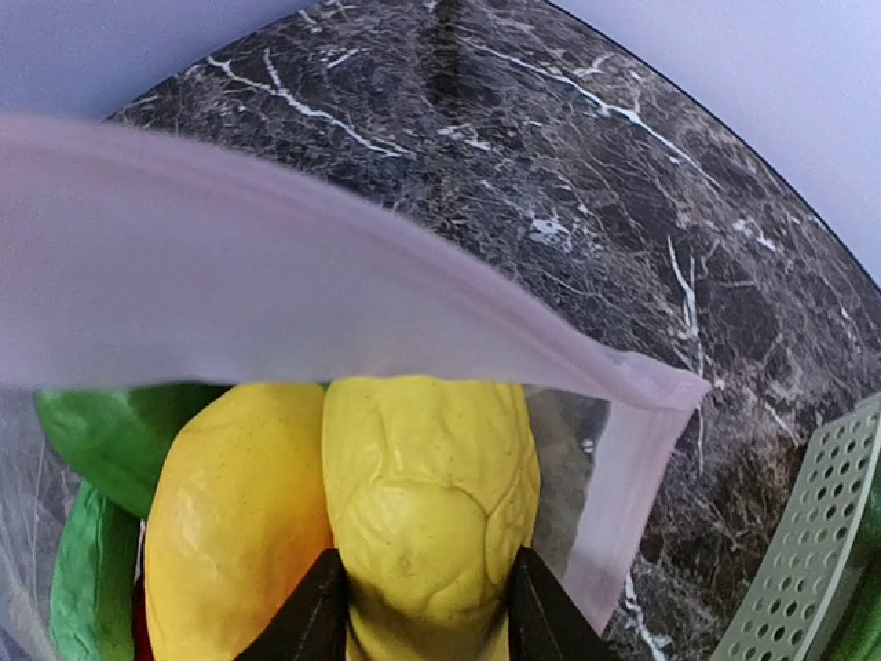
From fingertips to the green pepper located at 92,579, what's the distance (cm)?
11.1
